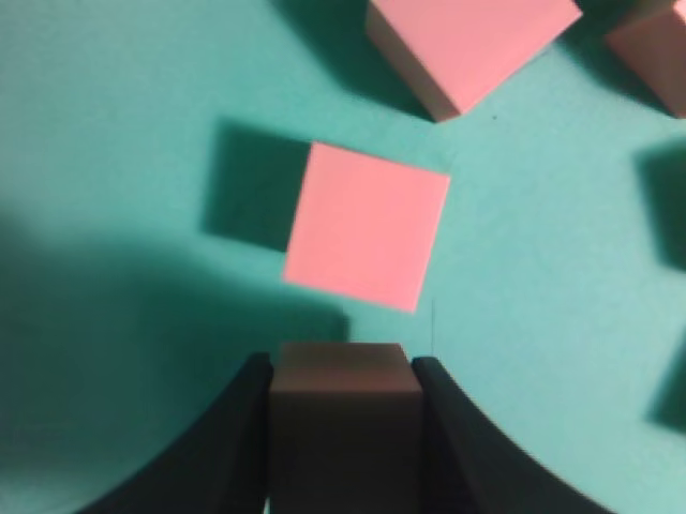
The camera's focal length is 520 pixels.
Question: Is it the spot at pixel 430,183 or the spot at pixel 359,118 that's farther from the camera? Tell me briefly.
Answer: That would be the spot at pixel 359,118.

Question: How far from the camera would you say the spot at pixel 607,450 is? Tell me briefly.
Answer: Roughly 6 inches from the viewpoint.

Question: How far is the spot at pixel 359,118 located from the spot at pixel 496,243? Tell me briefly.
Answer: Close to 2 inches.

